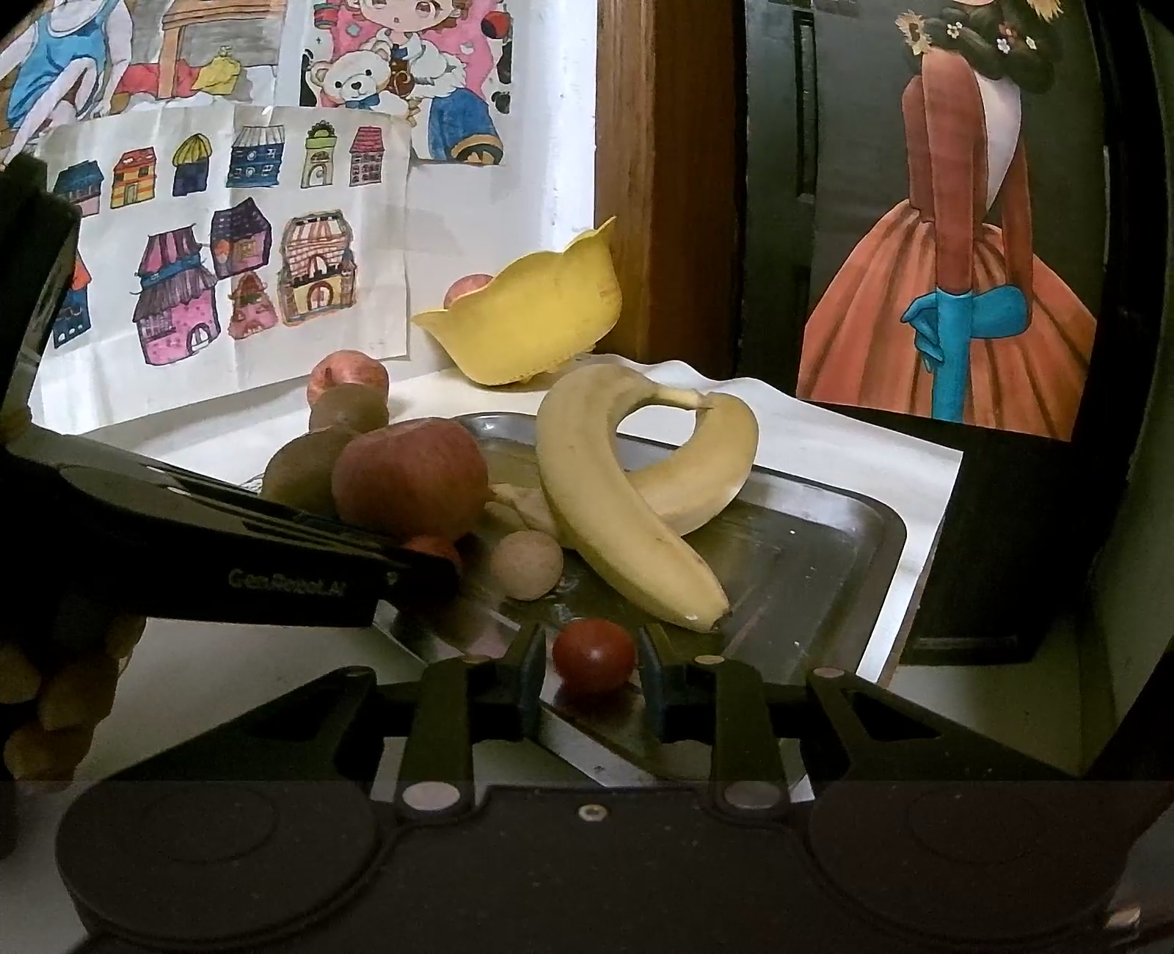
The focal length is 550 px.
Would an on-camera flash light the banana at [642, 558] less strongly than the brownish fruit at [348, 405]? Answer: No.
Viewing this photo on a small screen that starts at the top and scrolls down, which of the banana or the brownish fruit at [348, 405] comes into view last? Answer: The banana.
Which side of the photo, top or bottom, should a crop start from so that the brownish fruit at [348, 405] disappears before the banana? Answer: Top.
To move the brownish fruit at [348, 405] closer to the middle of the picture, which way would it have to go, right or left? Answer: Right.
